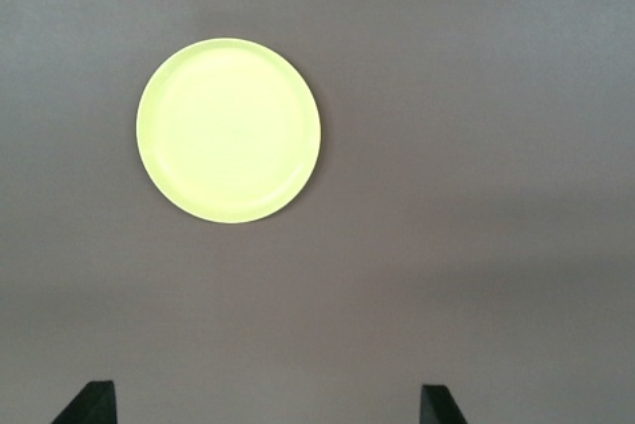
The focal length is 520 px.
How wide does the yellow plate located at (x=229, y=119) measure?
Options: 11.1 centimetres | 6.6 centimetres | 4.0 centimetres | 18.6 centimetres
18.6 centimetres
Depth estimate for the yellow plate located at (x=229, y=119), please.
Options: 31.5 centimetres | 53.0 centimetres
53.0 centimetres
